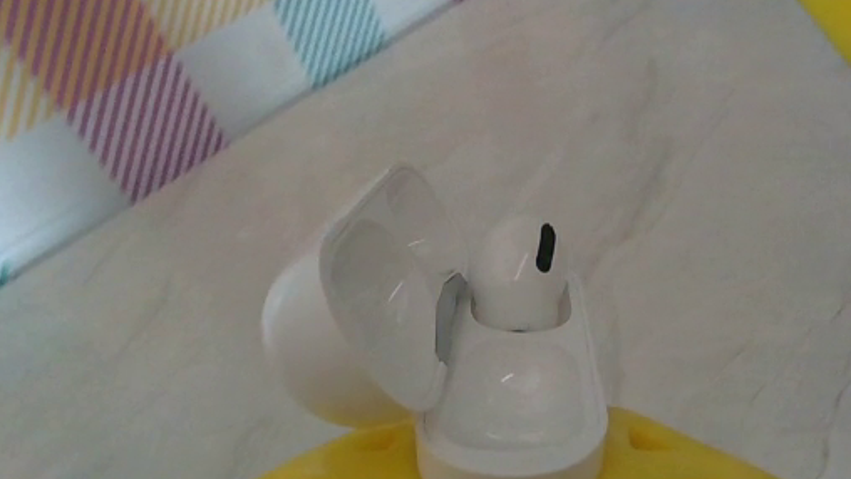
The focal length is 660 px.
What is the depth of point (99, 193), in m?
0.487
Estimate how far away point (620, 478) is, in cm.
6.8
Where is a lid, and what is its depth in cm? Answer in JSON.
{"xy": [394, 253], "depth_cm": 8.6}
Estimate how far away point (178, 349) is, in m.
0.355
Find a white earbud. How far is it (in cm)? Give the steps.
Pixel: (518, 278)
Edges: (469, 273), (567, 273)
Apparent size = 567 - 469 = 98 px
Physical size ≈ 1.5 cm
Depth = focal length * physical size / apparent size = 660 * 1.5 / 98 = 10.1 cm
